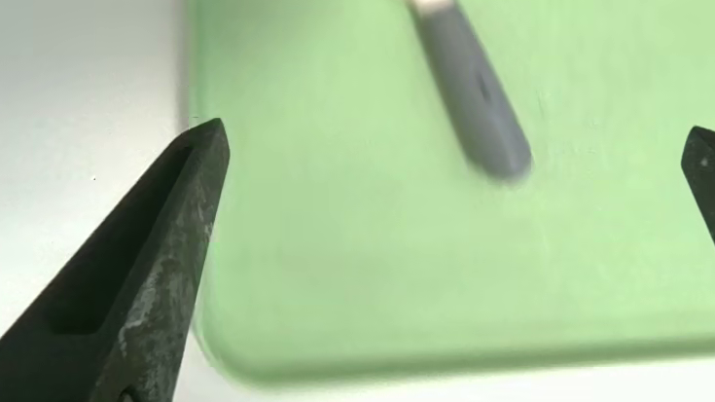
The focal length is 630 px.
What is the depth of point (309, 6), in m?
0.28
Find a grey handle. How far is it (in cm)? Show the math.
Location: (478, 104)
Edges: (433, 9), (510, 179)
Span in pixels = √((510 - 433)² + (179 - 9)²) = 187 px
Physical span ≈ 8.3 cm
Depth = focal length · physical span / span in pixels = 630 · 8.3 / 187 = 28.0 cm
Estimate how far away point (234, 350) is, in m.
0.28
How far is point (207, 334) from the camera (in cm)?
28.3
